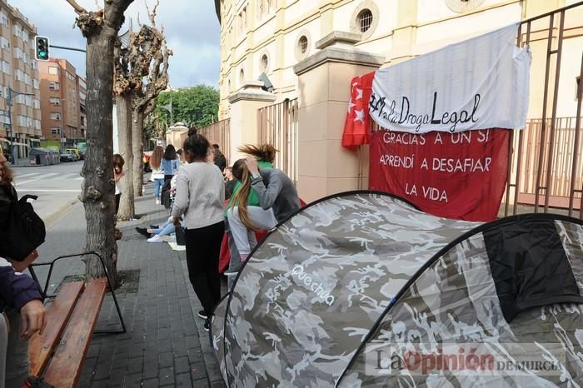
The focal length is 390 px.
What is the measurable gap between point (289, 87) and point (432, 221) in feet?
74.1

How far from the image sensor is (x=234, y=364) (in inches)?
95.1

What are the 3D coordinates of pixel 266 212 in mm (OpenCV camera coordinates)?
(-277, 204, 4277)

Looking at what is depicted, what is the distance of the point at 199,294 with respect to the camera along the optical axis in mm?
3852

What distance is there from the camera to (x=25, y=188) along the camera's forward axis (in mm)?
16609

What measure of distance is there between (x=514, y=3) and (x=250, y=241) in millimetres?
13047

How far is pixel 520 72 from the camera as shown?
3271 mm

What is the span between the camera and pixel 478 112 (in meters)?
3.60

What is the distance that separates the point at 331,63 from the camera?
198 inches

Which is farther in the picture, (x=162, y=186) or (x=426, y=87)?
(x=162, y=186)

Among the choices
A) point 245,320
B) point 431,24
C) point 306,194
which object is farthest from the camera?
point 431,24

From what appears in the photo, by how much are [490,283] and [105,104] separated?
4.65 meters

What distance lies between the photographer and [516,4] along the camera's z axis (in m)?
12.6

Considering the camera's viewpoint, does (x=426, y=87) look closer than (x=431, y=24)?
Yes

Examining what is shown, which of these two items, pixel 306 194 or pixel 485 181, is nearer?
pixel 485 181

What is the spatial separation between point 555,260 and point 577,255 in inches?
6.4

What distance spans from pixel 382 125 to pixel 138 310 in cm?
350

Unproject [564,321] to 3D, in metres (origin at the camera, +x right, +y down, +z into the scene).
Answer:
(1.15, 0.54, 1.65)

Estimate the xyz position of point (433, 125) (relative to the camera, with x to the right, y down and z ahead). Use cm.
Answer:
(147, -71, 406)

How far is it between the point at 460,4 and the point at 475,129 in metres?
13.0

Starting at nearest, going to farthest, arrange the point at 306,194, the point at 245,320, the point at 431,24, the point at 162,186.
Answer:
the point at 245,320, the point at 306,194, the point at 162,186, the point at 431,24

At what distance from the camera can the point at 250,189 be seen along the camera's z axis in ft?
13.5

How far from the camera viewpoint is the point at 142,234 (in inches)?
313
